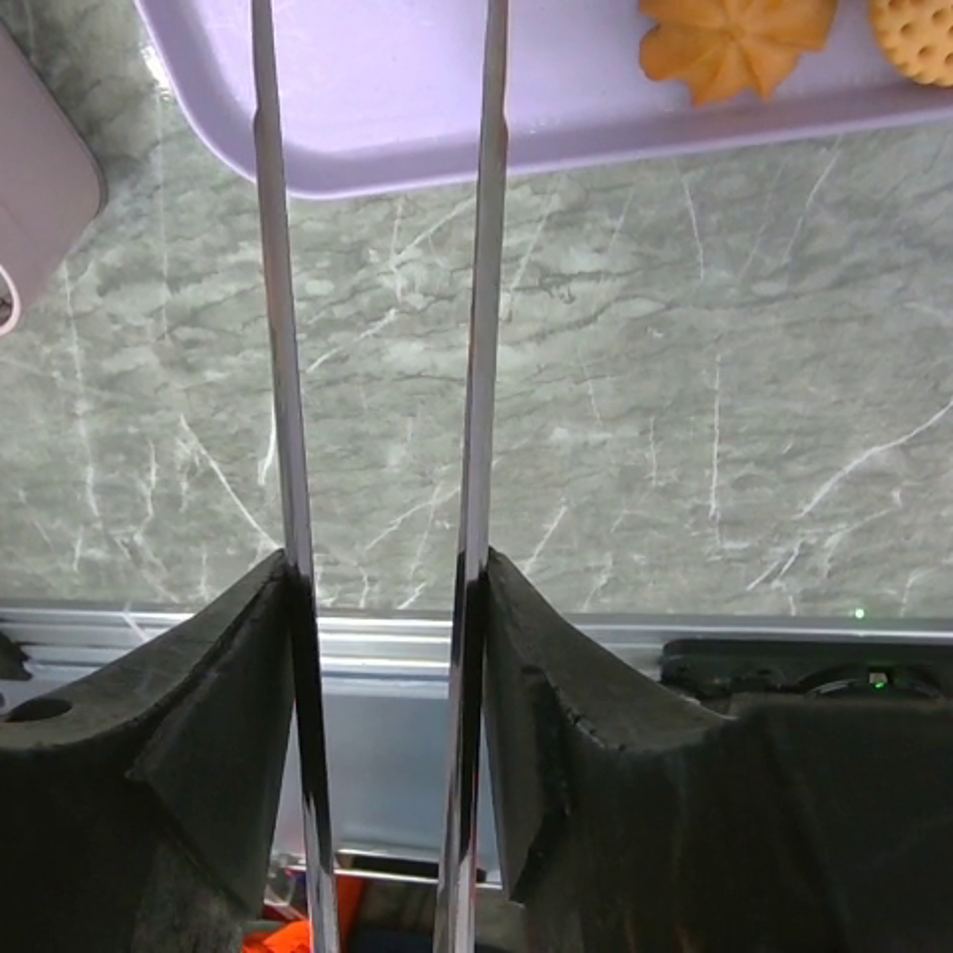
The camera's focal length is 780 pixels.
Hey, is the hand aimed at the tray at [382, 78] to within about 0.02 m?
no

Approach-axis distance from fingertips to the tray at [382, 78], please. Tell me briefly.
0.127 m or so.

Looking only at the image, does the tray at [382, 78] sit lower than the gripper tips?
No.

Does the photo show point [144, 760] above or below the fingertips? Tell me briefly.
Point [144, 760] appears below the fingertips in the photo.

